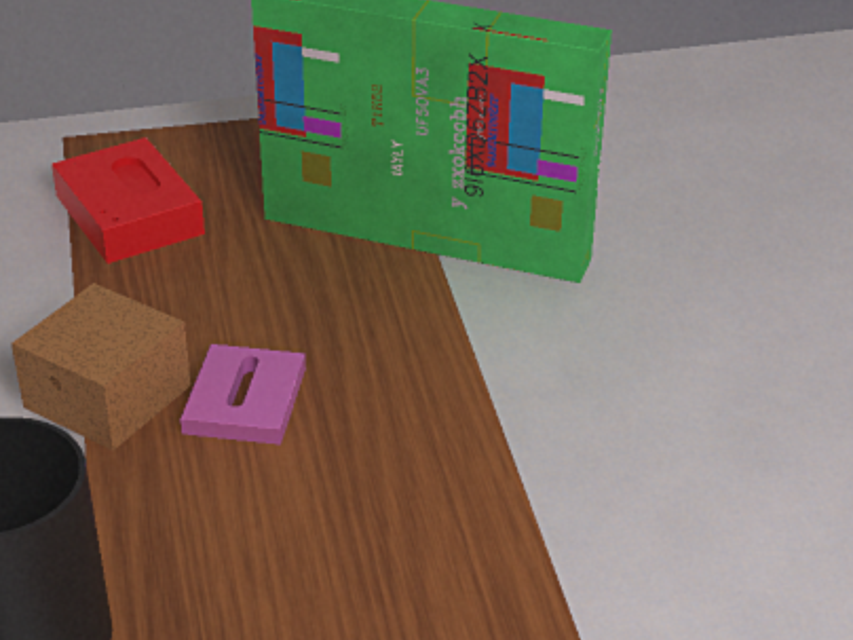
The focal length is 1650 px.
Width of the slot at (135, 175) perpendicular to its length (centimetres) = 2.3
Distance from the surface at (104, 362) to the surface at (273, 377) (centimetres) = 10.7
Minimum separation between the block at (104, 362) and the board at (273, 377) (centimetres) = 0.7
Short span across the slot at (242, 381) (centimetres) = 1.1
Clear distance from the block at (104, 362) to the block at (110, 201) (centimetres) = 9.2
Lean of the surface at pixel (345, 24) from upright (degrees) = 0
